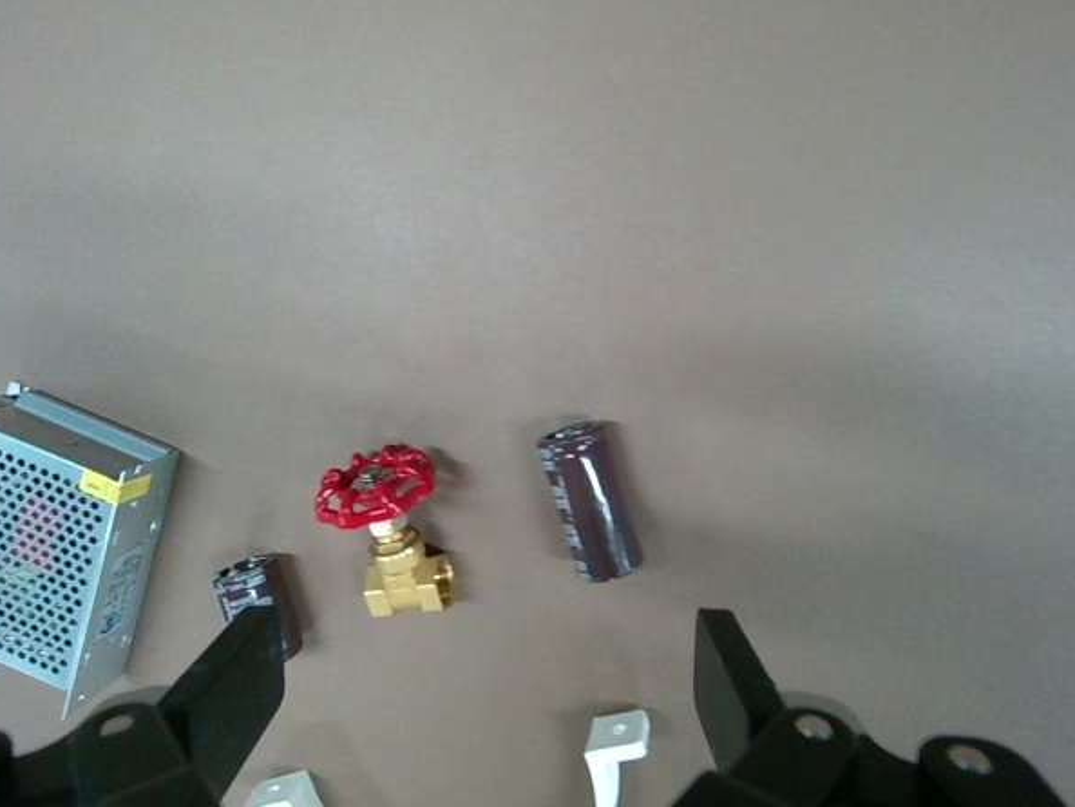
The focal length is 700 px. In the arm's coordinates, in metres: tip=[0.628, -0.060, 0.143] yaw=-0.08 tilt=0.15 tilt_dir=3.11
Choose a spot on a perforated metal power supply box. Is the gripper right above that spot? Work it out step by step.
Perforated metal power supply box: pixel (47, 536)
Going straight down, the gripper lands at: (553, 503)
Offset right in the image ≈ -0.227 m
Offset up in the image ≈ -0.017 m
Image right, in the arm's axes = (cos(yaw), sin(yaw)) = (cos(-0.08), sin(-0.08)) = (0.997, -0.080)
Image up, in the arm's axes = (-sin(yaw), cos(yaw)) = (0.080, 0.997)
Move = offset right × image right + offset up × image up = -0.227 × (0.997, -0.080) + (-0.017) × (0.080, 0.997) = (-0.228, 0.001) m
Target = tip + move = (0.628, -0.060) + (-0.228, 0.001) = (0.400, -0.059) m
Distance to move = √((-0.228)² + 0.001²) = 0.228 m
Lined up (within 0.02 m)? 0.228 ≥ 0.02, so no
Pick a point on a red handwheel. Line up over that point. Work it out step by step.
Red handwheel: pixel (379, 500)
Going straight down, the gripper lands at: (553, 503)
Offset right in the image ≈ -0.067 m
Offset up in the image ≈ 0.005 m
Image right, in the arm's axes = (cos(yaw), sin(yaw)) = (cos(-0.08), sin(-0.08)) = (0.997, -0.080)
Image up, in the arm's axes = (-sin(yaw), cos(yaw)) = (0.080, 0.997)
Move = offset right × image right + offset up × image up = -0.067 × (0.997, -0.080) + 0.005 × (0.080, 0.997) = (-0.066, 0.010) m
Target = tip + move = (0.628, -0.060) + (-0.066, 0.010) = (0.562, -0.050) m
Distance to move = √((-0.066)² + 0.010²) = 0.067 m
Already lined up (within 0.02 m)? 0.067 ≥ 0.02, so no
